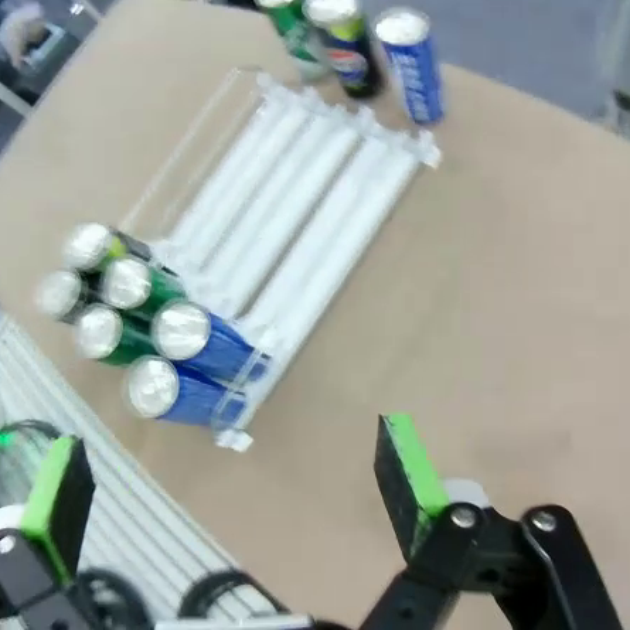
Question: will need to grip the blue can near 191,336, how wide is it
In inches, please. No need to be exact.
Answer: Best guess: 2 in.

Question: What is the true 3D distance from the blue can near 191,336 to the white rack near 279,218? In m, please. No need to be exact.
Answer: Estimated: 0.21 m.

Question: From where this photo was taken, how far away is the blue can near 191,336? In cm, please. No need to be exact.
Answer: It's 41 cm away.

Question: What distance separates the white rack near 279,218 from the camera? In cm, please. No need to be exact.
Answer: 57 cm from the camera.

